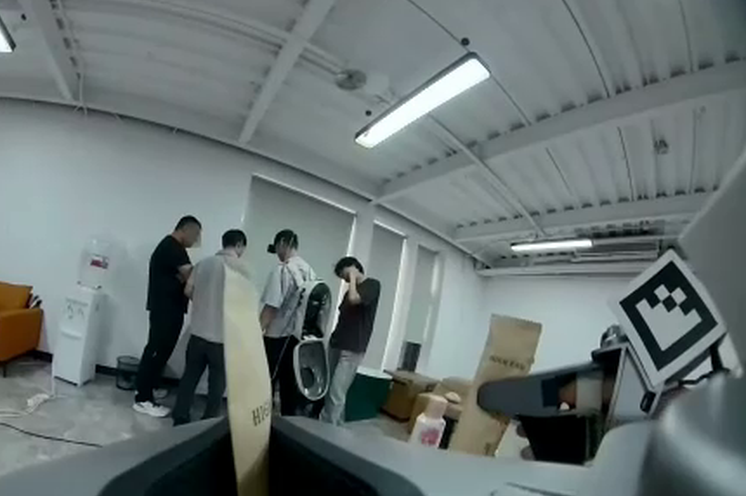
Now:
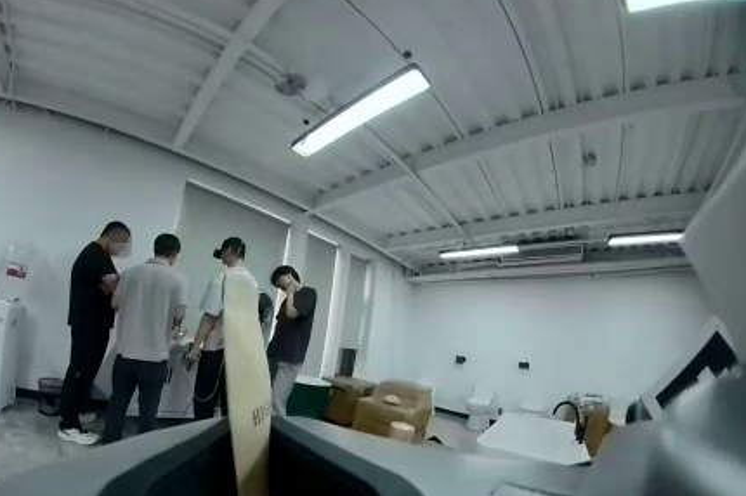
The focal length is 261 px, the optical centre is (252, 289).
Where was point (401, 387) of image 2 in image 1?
[463, 385]
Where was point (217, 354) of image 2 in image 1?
[276, 341]
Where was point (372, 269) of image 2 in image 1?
[440, 261]
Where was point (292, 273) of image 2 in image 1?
[355, 264]
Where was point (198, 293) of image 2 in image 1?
[261, 285]
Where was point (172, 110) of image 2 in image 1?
[236, 108]
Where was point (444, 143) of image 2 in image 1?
[511, 129]
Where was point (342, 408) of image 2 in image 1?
[401, 402]
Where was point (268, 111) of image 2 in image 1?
[330, 105]
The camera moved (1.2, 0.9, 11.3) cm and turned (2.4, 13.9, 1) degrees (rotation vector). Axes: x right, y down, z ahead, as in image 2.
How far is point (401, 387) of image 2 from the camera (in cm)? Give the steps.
Match in image 1: (463, 385)
Lens distortion: too large to triangulate
Estimated depth ≈ 270.7 cm
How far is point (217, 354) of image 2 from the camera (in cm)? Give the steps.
Match in image 1: (276, 341)
Lens distortion: small
Without the rotation = (276, 341) rotated by (-2.4, -13.9, -1) degrees = (213, 353)
Shift in x = 213 - 217 = -4 px, too small to triangulate
Estimated depth ≈ 182.5 cm
